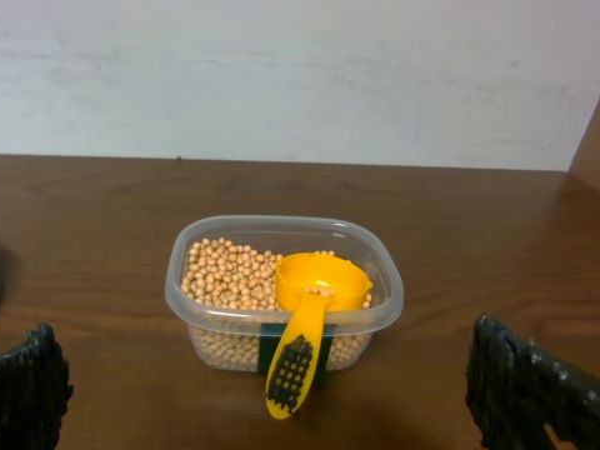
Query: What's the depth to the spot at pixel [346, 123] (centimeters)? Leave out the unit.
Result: 61.4
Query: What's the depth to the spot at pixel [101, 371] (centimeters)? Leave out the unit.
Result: 27.1
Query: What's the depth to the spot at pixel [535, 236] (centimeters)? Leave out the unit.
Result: 52.2
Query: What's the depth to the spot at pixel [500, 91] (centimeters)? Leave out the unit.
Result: 63.5
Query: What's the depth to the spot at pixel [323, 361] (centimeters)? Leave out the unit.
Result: 27.2
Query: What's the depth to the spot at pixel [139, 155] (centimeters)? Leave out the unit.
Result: 57.9
